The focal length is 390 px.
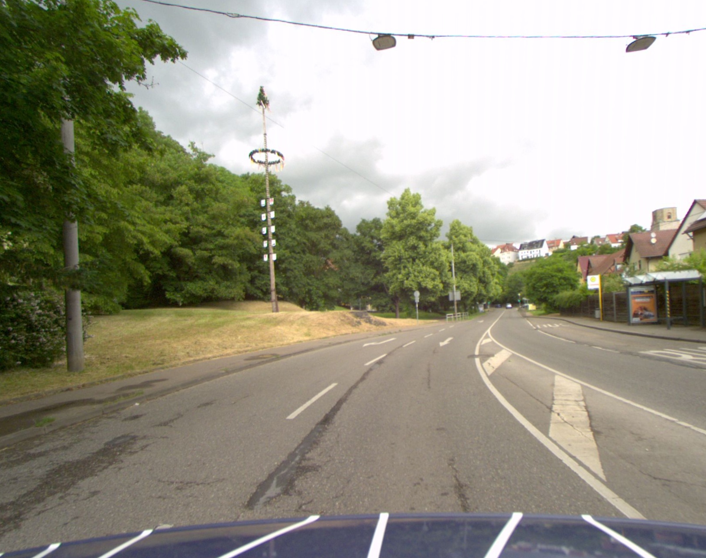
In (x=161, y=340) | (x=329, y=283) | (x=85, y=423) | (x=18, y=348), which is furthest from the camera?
(x=329, y=283)

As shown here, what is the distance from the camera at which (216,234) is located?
3959 centimetres

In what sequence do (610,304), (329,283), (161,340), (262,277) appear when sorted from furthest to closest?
(329,283) → (262,277) → (610,304) → (161,340)

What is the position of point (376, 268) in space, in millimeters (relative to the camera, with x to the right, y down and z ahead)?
(4126, -1571, 66027)

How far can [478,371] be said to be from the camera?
10023 mm

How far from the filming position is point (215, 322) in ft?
79.8

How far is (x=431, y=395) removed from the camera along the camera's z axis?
751 cm

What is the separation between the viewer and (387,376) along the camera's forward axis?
1007 centimetres

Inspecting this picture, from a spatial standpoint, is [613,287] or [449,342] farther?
[613,287]

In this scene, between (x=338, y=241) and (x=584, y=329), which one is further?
(x=338, y=241)

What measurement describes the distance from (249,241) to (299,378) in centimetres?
3136

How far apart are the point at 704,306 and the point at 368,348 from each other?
49.2 feet

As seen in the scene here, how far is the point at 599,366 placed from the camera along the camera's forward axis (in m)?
10.1

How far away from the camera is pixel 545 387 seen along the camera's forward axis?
7732 millimetres

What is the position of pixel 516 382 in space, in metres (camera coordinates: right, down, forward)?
(3.63, 2.28, 8.24)

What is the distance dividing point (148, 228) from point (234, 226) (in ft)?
53.4

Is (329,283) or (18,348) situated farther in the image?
(329,283)

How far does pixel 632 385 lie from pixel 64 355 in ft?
43.0

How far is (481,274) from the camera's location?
5990 cm

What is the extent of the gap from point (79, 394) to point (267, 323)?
53.3ft

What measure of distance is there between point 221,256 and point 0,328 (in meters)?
32.0

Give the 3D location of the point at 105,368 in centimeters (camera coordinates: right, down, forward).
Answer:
(-693, 255, 1156)

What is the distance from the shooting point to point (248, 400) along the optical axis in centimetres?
782
